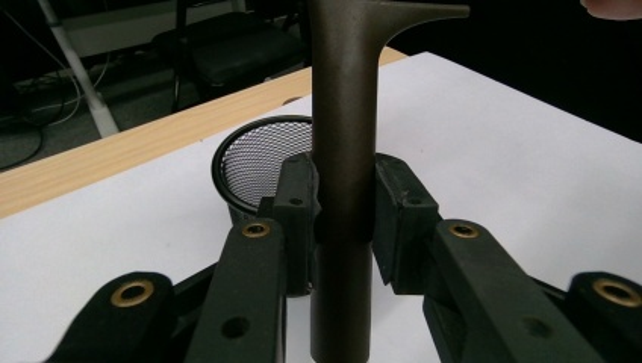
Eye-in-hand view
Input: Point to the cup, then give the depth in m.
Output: (x=261, y=159), 0.235 metres
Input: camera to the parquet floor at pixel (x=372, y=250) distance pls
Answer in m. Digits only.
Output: Not found
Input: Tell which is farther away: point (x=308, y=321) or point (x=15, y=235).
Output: point (x=15, y=235)
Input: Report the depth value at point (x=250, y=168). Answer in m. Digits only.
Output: 0.232
